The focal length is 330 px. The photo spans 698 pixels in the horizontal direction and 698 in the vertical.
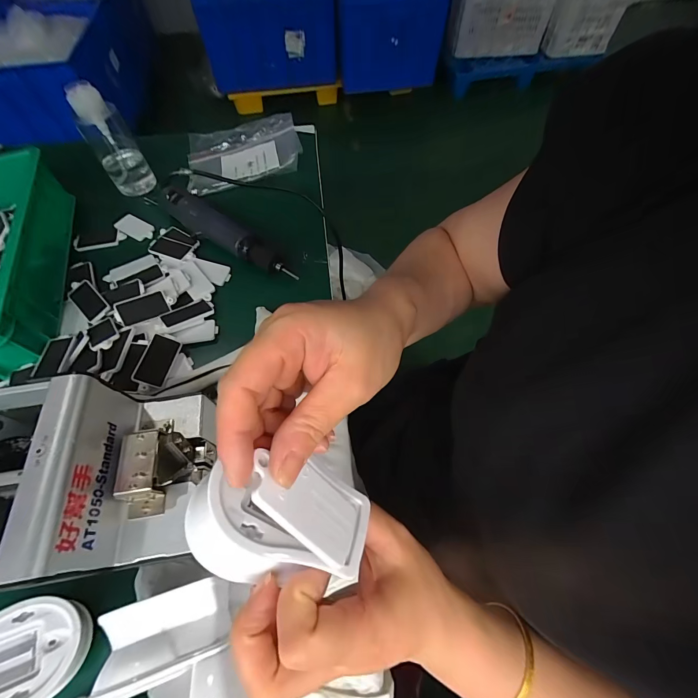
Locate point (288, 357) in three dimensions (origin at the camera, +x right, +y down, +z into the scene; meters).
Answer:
(-0.028, 0.004, 0.152)

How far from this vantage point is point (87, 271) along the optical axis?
0.455 meters

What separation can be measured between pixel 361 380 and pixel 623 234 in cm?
21.1

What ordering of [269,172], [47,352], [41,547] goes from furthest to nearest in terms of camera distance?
[269,172], [47,352], [41,547]

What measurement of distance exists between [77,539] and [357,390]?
20.3cm

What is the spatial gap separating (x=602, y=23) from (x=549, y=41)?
26.7 cm

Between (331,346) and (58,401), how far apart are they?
20.1 cm

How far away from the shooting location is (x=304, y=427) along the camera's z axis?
0.521 feet

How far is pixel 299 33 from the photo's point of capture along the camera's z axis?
5.075ft

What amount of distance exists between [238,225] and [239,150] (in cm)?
20.8

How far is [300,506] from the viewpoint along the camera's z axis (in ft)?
0.522

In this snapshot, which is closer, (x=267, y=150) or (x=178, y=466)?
(x=178, y=466)

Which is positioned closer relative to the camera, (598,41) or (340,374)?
(340,374)

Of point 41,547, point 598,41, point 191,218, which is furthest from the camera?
point 598,41

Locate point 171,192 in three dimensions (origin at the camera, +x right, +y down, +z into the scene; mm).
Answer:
(-266, -235, 490)

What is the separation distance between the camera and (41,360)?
0.375 m

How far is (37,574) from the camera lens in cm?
17.8

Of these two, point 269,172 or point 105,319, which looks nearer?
point 105,319

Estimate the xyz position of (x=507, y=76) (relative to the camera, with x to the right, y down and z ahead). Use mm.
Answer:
(1011, -1743, 2086)

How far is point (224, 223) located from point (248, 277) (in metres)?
0.087

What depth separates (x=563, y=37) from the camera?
5.815 ft

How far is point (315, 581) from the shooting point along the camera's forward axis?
164 mm

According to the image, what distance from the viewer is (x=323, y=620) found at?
15.4 cm
